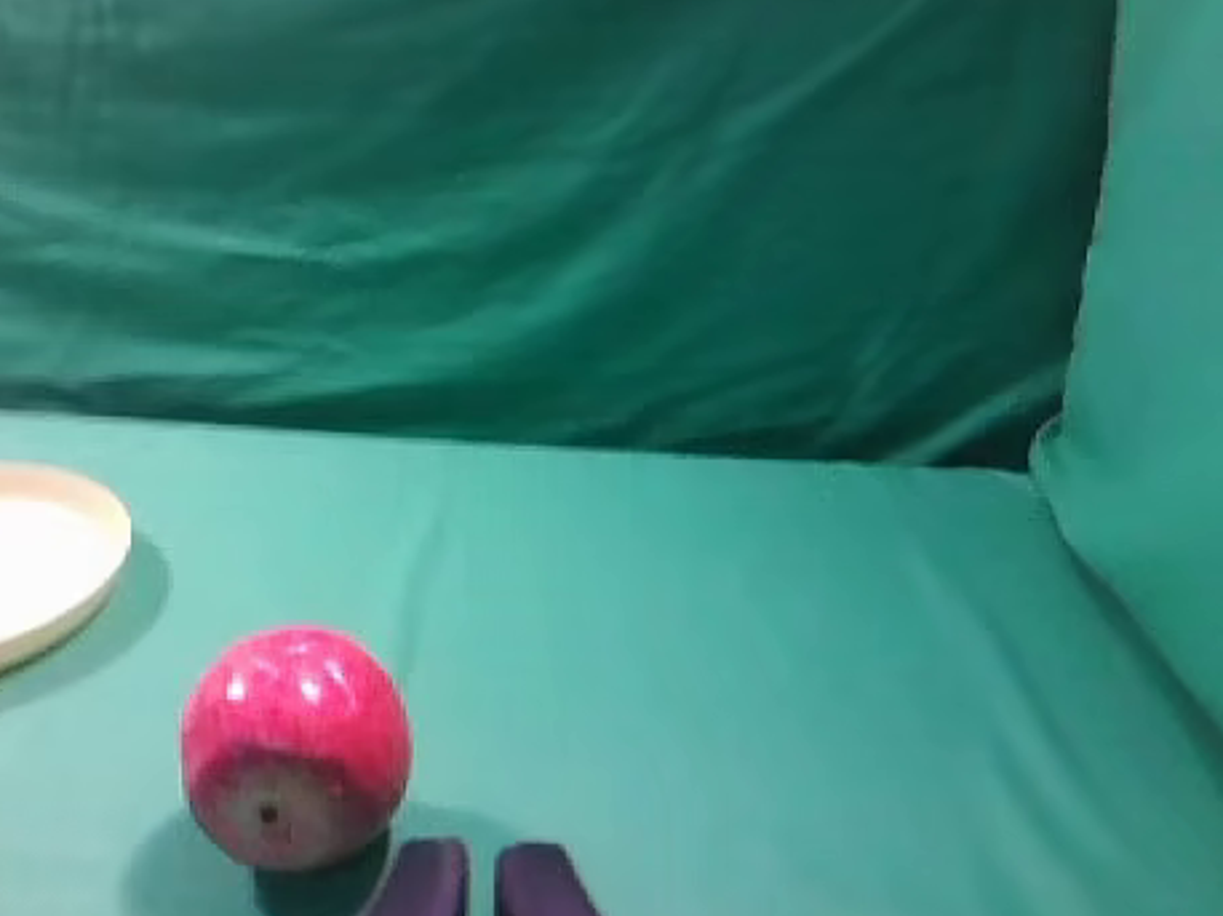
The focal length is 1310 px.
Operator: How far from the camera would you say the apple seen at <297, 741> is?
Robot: 0.412 m.
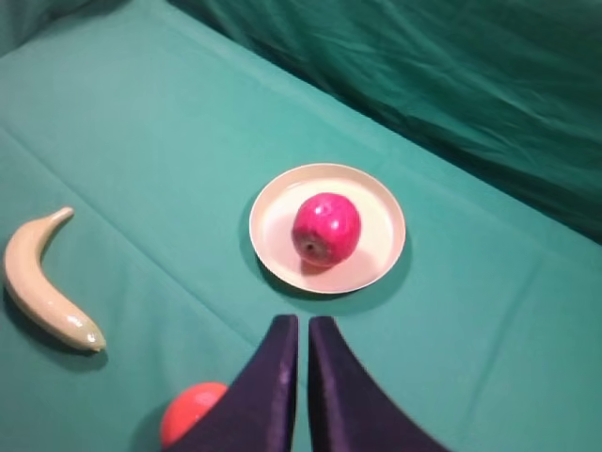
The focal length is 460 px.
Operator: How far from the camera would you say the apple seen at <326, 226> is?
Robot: 0.477 m.
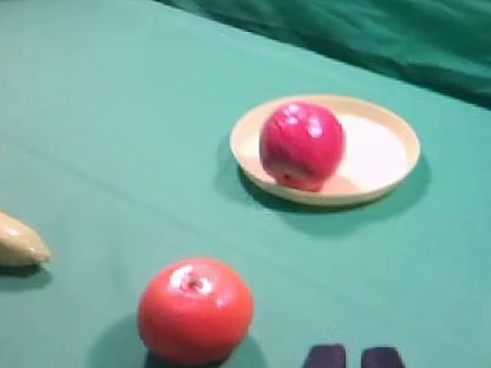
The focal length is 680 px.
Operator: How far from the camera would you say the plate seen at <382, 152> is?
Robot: 0.685 m.
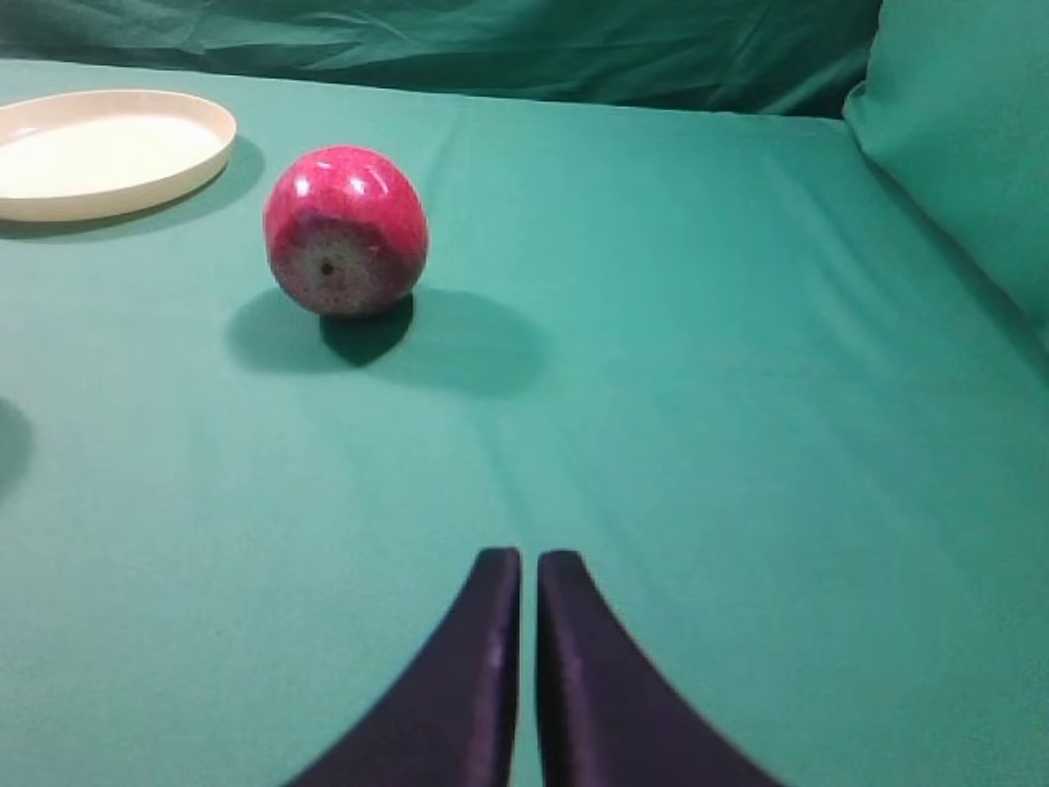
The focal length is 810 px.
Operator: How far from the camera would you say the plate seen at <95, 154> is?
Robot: 0.552 m.
